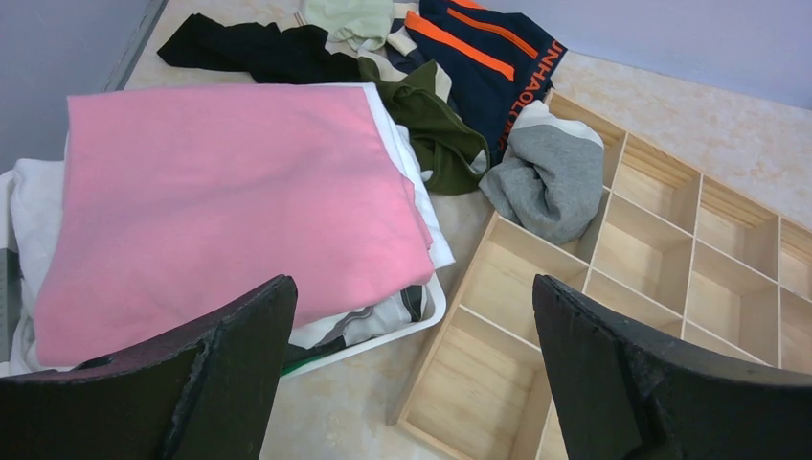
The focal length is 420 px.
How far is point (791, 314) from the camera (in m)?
0.500
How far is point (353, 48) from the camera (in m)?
0.538
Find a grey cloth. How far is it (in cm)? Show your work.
Pixel: (542, 189)
Edges: (512, 158), (598, 206)
Span in the image = √((598 − 512)² + (206 − 158)²) = 98 px
True span ≈ 10.3 cm
Depth = focal length × true span / span in the image = 420 × 10.3 / 98 = 44.1 cm
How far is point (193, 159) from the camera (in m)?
0.285
